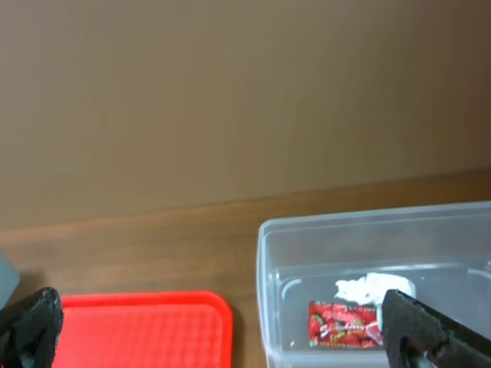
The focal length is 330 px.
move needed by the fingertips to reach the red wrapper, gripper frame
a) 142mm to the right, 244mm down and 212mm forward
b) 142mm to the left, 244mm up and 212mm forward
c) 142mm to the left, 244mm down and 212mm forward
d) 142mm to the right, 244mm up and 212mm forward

a) 142mm to the right, 244mm down and 212mm forward

